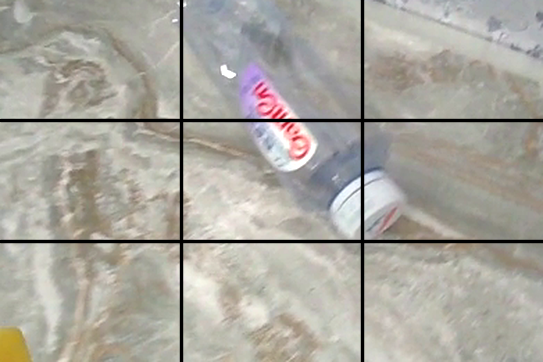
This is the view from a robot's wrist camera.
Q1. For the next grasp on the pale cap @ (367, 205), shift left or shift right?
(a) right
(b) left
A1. a

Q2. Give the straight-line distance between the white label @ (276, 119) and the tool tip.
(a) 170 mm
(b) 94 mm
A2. a

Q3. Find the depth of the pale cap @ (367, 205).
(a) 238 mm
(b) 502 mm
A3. a

